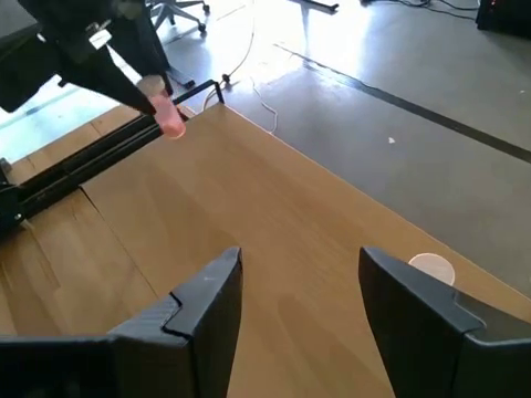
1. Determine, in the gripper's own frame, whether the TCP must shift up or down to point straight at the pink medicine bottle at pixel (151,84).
The gripper should go up.
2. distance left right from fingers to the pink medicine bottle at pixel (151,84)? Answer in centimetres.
13.2 cm to the left, more or less.
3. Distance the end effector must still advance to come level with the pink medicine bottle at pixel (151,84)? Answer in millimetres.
275 mm forward.
